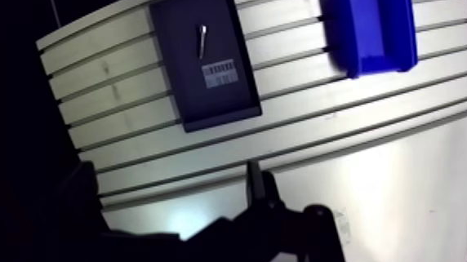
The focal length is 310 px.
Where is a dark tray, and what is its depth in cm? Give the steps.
Position in the image: (212, 82)
Endpoints: (166, 69), (245, 47)
Size in the image = √((245 − 166)² + (69 − 47)²) = 82 px
Real size ≈ 12.6 cm
Distance from the camera = focal length × real size ÷ size in the image = 310 × 12.6 ÷ 82 = 47.6 cm
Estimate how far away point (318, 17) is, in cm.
45.8
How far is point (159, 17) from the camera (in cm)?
45.6
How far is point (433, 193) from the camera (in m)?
0.524
